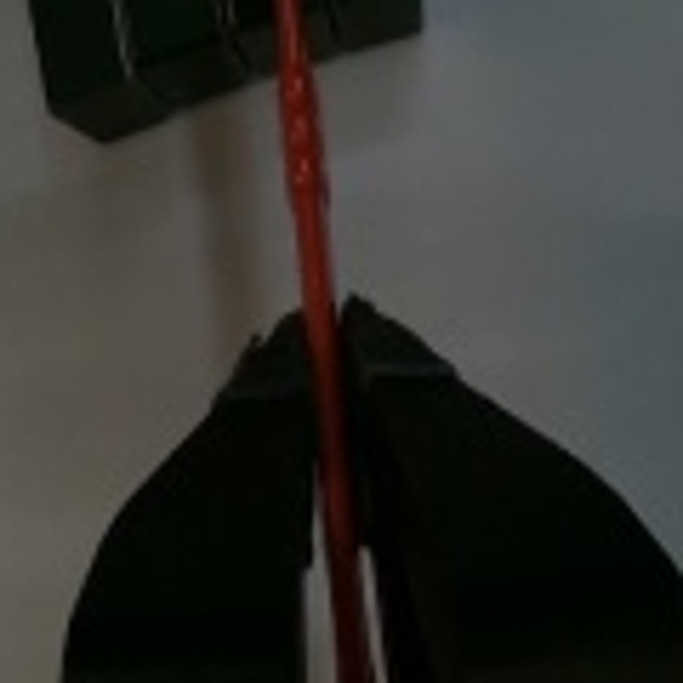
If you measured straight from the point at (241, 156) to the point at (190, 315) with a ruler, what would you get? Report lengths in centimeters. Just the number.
3.4
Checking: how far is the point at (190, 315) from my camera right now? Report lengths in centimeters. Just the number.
23.4
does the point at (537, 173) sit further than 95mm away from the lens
Yes
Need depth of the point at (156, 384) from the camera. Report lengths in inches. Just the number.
9.2
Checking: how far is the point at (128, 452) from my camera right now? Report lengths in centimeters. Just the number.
23.5
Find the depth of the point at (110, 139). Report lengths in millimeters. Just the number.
232
